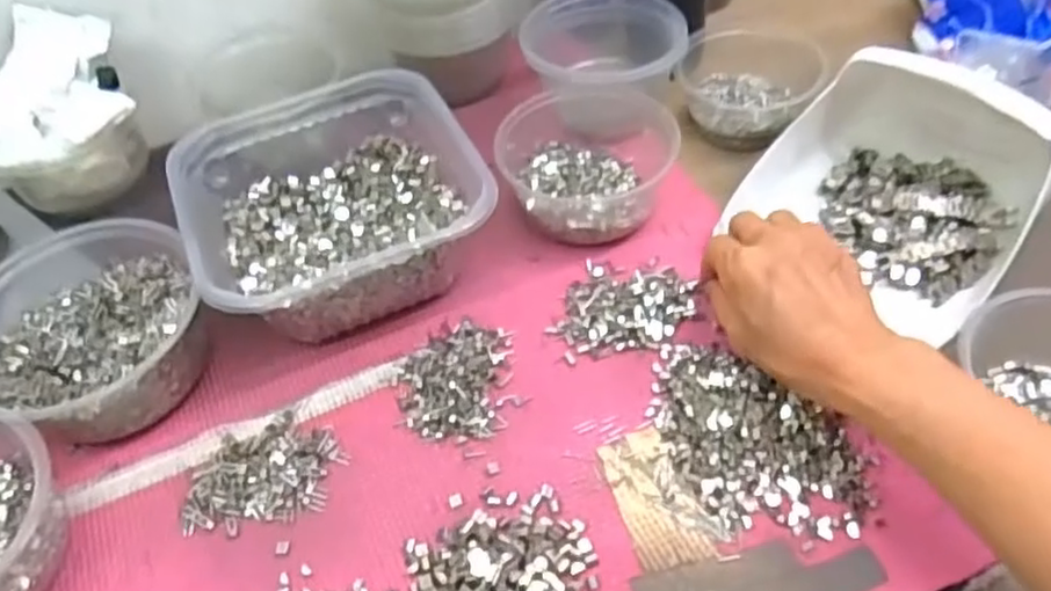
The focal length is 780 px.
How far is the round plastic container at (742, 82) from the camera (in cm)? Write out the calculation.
Endpoints: (674, 77), (829, 77)
Physical size ≈ 11.8 cm
Apparent size = 829 − 674 = 155 px
Distance from the camera = focal length × physical size ÷ apparent size = 780 × 11.8 ÷ 155 = 59.4 cm
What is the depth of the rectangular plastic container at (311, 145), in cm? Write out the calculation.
Endpoints: (185, 253), (484, 160)
Physical size ≈ 20.1 cm
Apparent size = √((484 − 185)² + (253 − 160)²) = 313 px
Distance from the camera = focal length × physical size ÷ apparent size = 780 × 20.1 ÷ 313 = 50.1 cm
